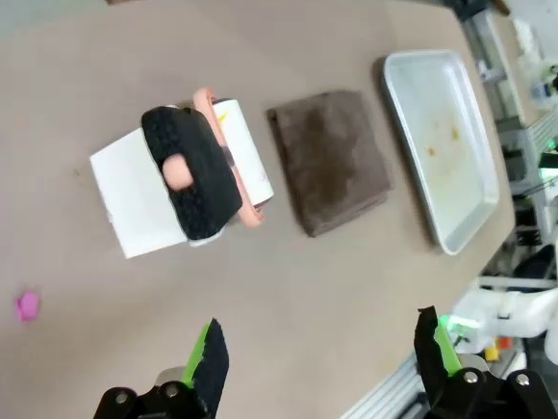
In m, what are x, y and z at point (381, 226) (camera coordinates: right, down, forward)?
(0.149, 0.025, 0.495)

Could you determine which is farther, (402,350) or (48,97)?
(402,350)

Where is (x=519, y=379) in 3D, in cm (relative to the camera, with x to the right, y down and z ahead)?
(6.9, 4.9, 7.5)

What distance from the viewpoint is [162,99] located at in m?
0.340

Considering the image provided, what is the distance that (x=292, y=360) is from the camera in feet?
1.318

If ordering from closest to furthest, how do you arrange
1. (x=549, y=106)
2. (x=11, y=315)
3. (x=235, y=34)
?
(x=11, y=315)
(x=235, y=34)
(x=549, y=106)

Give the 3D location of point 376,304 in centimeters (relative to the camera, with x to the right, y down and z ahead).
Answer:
(14.1, 13.9, 48.2)

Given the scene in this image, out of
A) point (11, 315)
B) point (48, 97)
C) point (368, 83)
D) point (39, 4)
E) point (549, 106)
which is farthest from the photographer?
point (549, 106)

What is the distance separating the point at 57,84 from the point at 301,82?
29.6cm

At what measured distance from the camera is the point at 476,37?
2.645 metres

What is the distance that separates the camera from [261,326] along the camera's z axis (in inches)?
15.07

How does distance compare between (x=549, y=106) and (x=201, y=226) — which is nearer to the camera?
(x=201, y=226)

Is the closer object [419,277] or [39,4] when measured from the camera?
[419,277]

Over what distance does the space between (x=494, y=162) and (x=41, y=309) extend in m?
0.896

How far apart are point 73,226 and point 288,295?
24.9 cm

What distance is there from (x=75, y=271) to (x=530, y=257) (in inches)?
101.06

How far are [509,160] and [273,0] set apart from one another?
236.2 centimetres

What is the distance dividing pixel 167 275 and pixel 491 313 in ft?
2.471

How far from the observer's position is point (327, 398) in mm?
427

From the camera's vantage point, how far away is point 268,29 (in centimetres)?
41.7

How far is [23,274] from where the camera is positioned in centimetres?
25.7

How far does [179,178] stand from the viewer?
193 mm

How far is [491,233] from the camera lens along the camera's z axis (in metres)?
0.698
